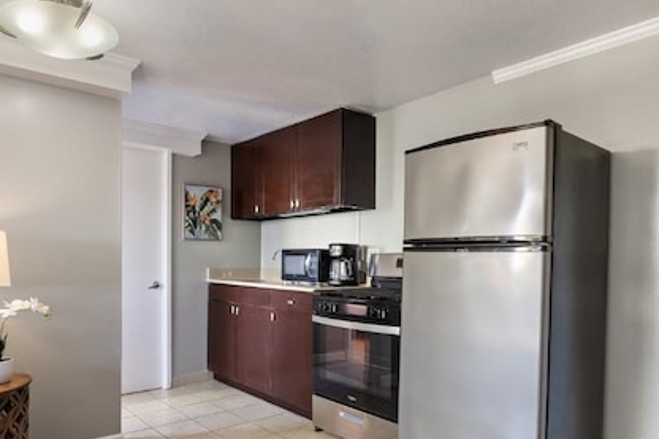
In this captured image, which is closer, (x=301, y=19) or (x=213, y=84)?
(x=301, y=19)

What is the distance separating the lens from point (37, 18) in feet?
5.22

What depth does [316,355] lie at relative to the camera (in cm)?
317

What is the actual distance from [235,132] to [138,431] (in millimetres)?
2594

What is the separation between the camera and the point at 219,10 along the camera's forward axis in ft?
7.35

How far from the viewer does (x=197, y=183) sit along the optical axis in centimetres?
439

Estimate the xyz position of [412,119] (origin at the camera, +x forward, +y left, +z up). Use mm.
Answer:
(3553, -569, 696)

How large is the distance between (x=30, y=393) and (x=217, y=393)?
1.76m

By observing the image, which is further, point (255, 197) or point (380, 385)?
point (255, 197)

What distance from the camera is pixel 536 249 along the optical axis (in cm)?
214

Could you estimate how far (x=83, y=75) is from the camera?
2524mm

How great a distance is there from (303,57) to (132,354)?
109 inches

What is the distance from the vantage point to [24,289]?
2.37 metres

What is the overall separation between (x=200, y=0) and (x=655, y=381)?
2.76 m

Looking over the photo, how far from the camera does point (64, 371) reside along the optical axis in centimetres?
246

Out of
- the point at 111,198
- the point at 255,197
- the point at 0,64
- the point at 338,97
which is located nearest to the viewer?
the point at 0,64

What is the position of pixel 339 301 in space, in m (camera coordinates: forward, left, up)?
(3.02, -0.05, -0.53)

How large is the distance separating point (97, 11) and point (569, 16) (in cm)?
218

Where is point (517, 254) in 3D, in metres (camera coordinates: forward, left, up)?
(2.18, -0.80, -0.16)

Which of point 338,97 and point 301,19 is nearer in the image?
point 301,19

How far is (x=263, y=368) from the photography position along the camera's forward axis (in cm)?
368

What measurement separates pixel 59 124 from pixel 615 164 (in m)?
2.96

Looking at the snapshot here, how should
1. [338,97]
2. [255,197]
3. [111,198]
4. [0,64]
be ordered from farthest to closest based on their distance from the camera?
1. [255,197]
2. [338,97]
3. [111,198]
4. [0,64]
